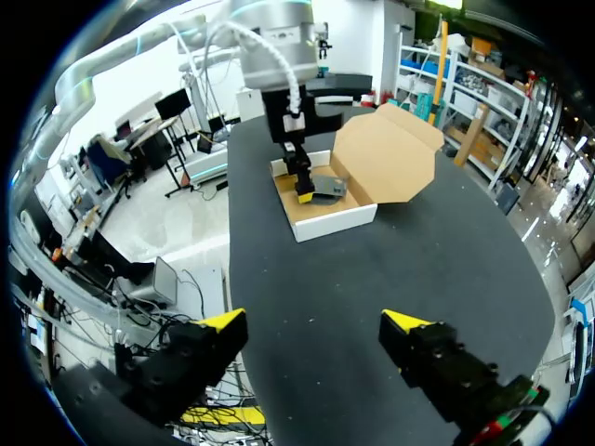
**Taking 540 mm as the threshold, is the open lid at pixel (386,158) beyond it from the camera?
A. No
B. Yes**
A. No

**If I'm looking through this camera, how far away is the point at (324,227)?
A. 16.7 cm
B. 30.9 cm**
B. 30.9 cm

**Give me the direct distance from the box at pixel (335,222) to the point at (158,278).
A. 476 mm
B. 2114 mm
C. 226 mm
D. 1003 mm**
D. 1003 mm

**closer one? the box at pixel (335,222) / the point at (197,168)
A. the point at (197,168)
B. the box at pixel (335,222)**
B. the box at pixel (335,222)

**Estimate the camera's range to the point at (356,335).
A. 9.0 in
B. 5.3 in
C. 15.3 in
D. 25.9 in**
A. 9.0 in

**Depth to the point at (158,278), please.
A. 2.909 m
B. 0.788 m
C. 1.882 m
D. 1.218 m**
B. 0.788 m

